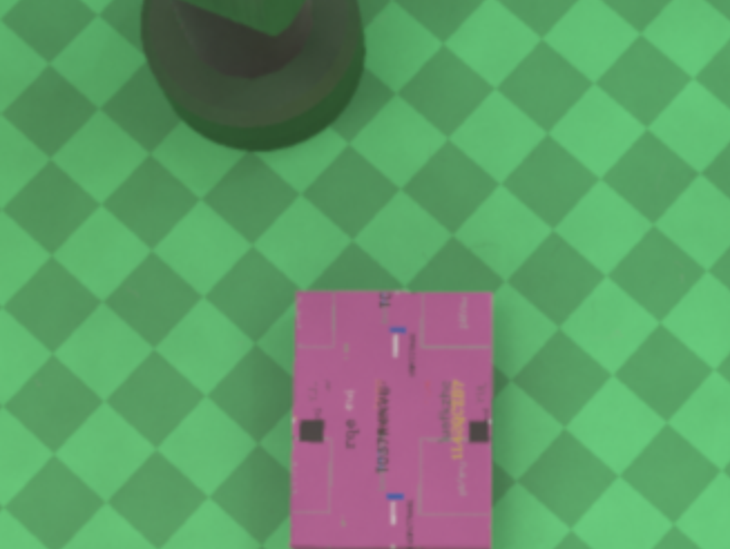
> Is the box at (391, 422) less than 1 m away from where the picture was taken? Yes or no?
yes
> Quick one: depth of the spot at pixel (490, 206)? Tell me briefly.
Somewhere near 0.632 m.
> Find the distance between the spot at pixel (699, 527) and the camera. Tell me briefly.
0.599 m from the camera.
